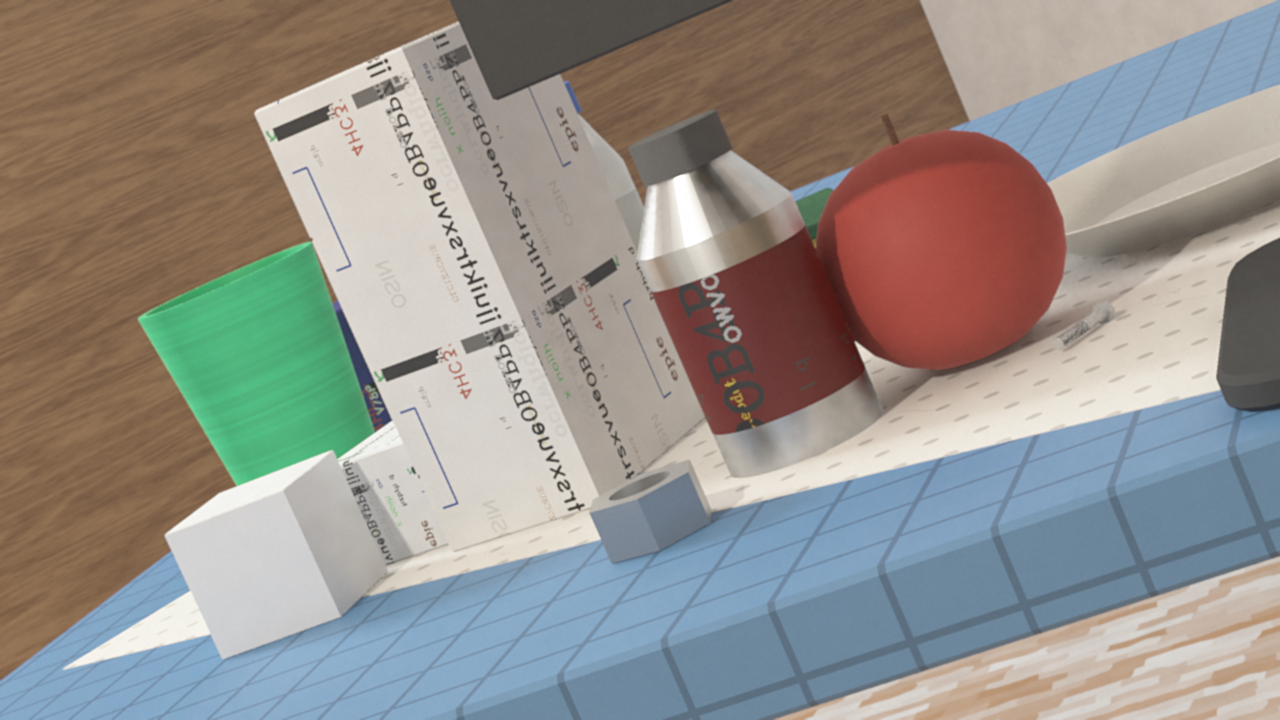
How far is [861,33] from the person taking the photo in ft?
16.975

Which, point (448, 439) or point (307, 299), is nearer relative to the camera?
point (448, 439)

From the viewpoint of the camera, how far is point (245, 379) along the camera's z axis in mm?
1080

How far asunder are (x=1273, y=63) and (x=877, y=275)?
476 mm

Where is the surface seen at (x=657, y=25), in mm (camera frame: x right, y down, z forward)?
(5, -92, 775)

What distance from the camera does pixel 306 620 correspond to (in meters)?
0.938

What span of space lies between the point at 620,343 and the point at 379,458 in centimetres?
9.3

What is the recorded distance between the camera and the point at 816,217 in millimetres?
1180

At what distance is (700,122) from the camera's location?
863 millimetres

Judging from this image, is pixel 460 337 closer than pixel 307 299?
Yes

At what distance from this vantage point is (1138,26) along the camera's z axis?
16.311 ft

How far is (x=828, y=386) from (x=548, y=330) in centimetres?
11.4

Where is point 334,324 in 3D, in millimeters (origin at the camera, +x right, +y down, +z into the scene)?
(-120, -14, 1105)

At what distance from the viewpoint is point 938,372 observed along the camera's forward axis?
0.910m

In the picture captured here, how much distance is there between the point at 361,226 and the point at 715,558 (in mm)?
212

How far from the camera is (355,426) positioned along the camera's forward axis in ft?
3.614

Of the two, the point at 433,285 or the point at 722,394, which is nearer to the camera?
the point at 722,394
